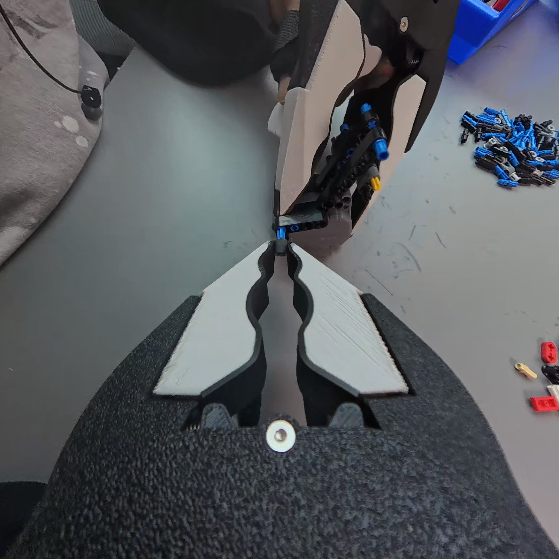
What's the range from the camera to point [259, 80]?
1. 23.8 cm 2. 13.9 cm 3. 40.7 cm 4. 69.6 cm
1
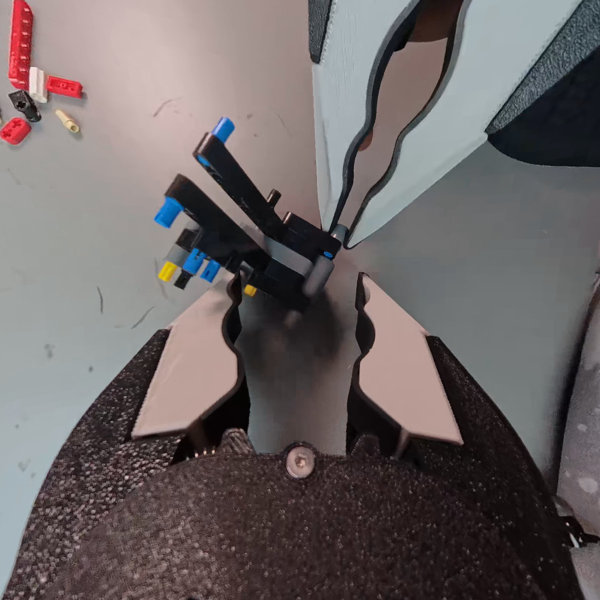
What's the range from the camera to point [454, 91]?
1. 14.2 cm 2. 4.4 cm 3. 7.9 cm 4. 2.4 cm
3
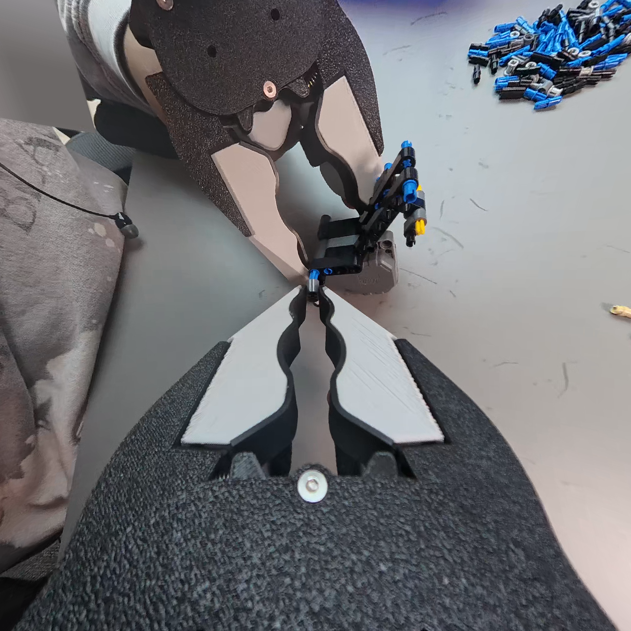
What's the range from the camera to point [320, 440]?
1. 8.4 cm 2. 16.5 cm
2
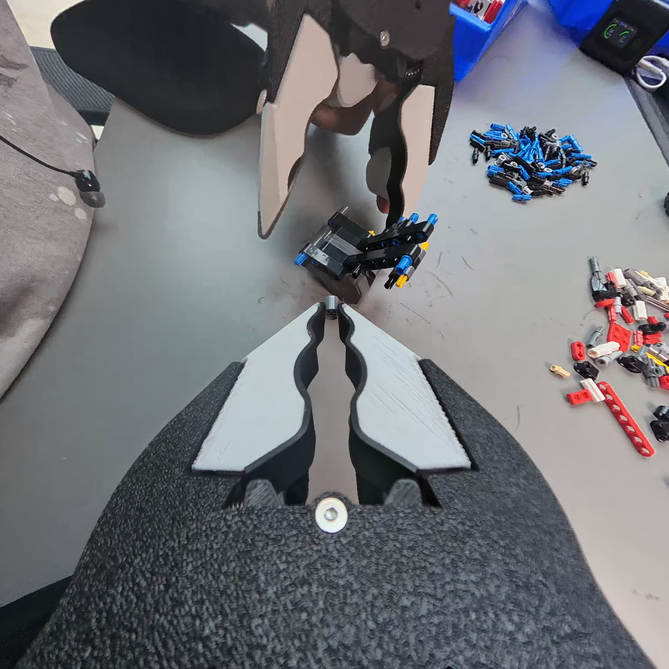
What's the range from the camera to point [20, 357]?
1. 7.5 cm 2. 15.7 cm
2
